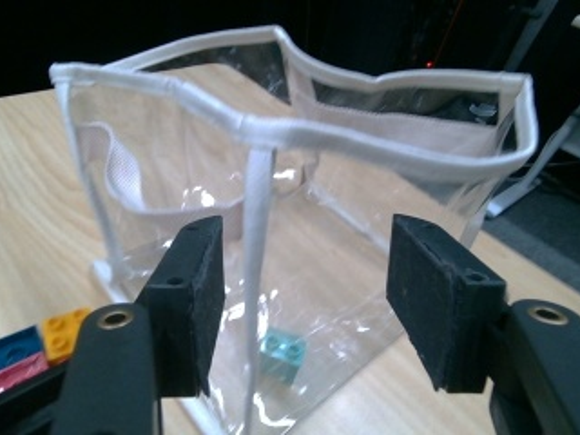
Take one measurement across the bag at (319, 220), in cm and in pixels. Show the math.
Actual size ≈ 25.8 cm
Edge pixels: (281, 29), (350, 375)
Size in pixels = √((350 - 281)² + (375 - 29)²) = 353 px
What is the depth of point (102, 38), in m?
1.31
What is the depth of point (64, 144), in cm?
44.4
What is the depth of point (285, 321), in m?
0.32
